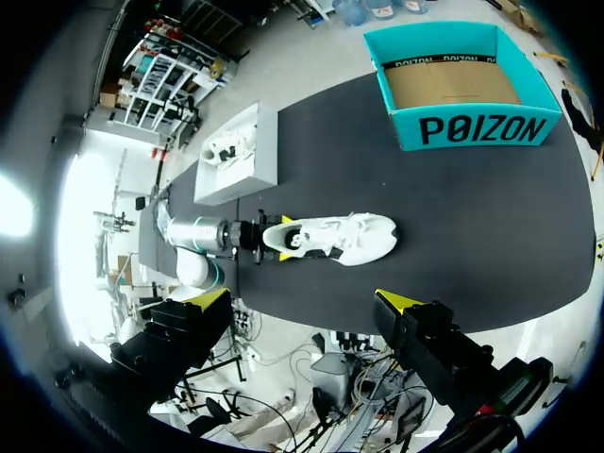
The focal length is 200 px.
The distance from the camera to the shoe at <344, 239> is 374 mm.
Looking through the camera, the surface at <170, 259> is about 1127 mm away.
The distance between the lens and the white box at <260, 156> is 552 mm.
The surface at <142, 135> lies at roughly 3427 mm from the camera.
The shoe at <344, 239> lies at a distance from the white box at <260, 156> of about 353 mm.
